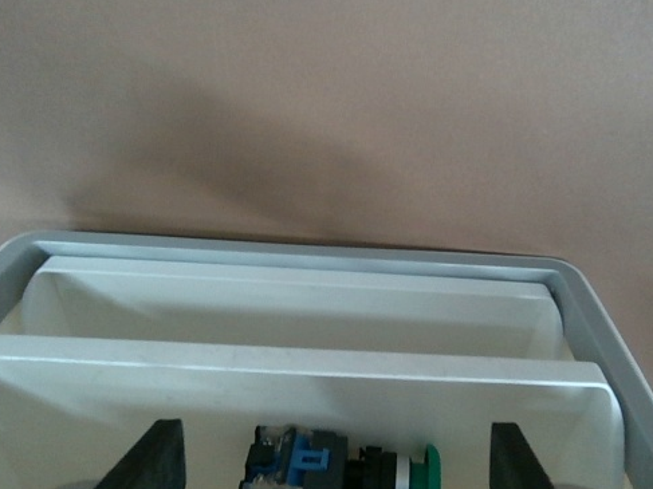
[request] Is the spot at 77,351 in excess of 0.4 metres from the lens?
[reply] no
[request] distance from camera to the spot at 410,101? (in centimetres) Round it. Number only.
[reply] 22
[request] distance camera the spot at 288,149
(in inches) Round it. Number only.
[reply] 10
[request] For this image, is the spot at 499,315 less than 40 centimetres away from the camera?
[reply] yes
